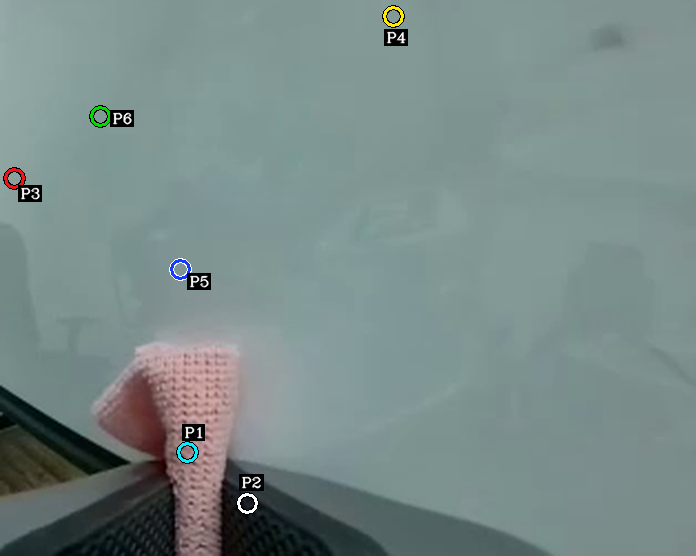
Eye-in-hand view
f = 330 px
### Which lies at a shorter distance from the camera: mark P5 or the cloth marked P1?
The cloth marked P1, it seems.

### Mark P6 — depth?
That's 11.2 cm.

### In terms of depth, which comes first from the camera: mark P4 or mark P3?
mark P4

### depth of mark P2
Depth: 6.2 cm.

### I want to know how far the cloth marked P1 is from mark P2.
1.8 cm

